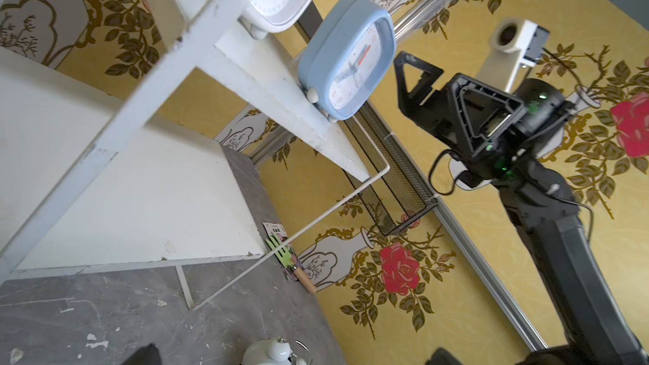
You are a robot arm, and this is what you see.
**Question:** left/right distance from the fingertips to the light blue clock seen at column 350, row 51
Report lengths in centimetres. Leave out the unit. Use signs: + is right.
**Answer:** 5.2

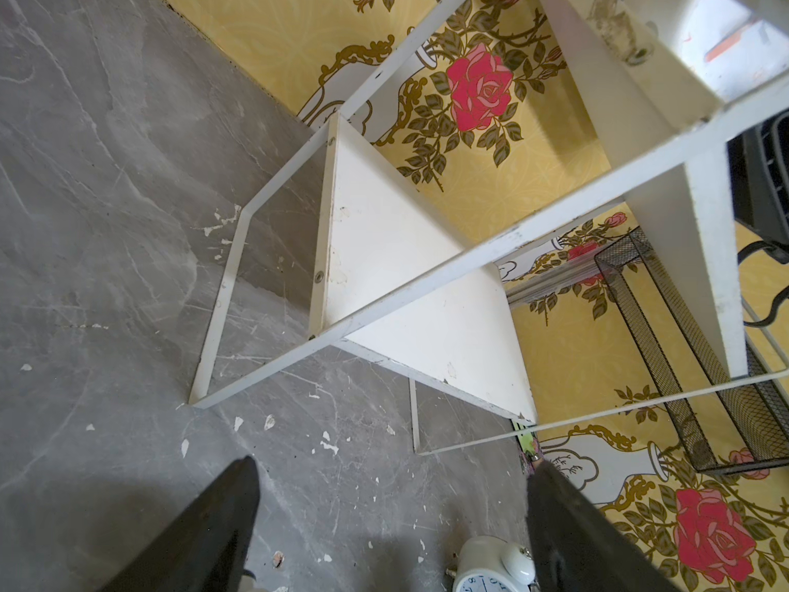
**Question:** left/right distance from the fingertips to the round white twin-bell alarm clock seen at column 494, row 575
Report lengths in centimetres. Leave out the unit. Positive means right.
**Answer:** 11.4

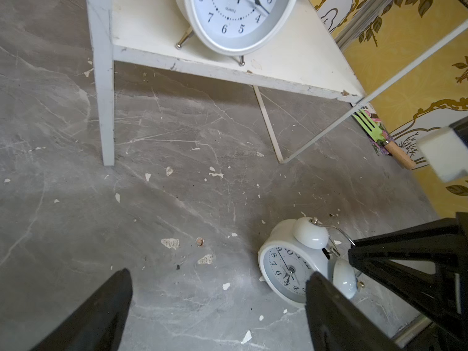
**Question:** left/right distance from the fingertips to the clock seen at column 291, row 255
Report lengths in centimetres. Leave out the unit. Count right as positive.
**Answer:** 8.7

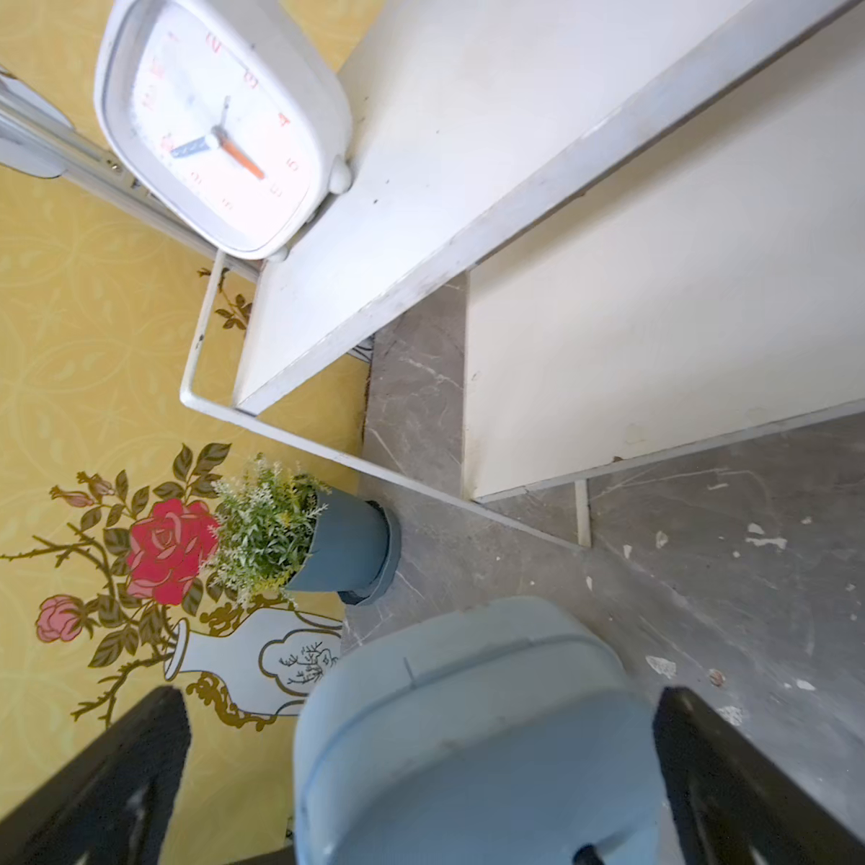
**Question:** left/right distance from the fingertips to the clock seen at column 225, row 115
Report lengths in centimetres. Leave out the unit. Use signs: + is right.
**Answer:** -7.8

